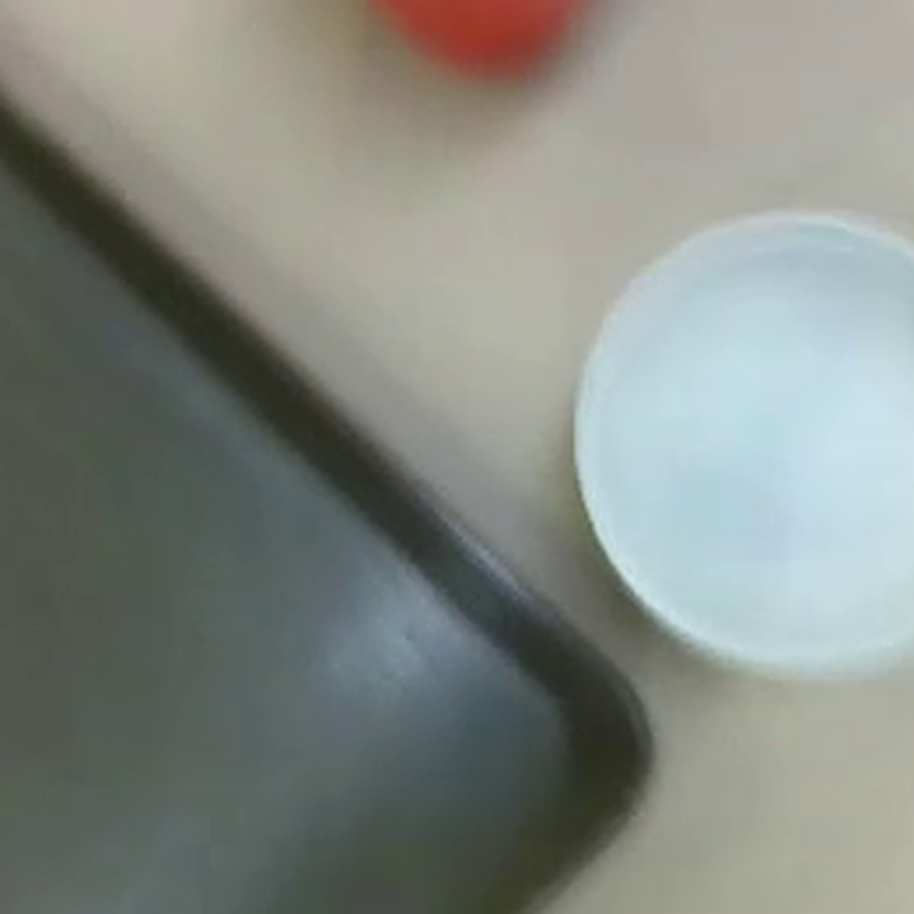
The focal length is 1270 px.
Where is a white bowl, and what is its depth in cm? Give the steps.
Location: (807, 446)
Edges: (805, 215), (805, 674)
Size in the image = 674 - 215 = 459 px
Physical size ~ 13.5 cm
Distance = focal length * physical size / size in the image = 1270 * 13.5 / 459 = 37.4 cm
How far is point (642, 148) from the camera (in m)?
0.357
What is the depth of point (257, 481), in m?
0.350
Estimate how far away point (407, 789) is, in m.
0.353
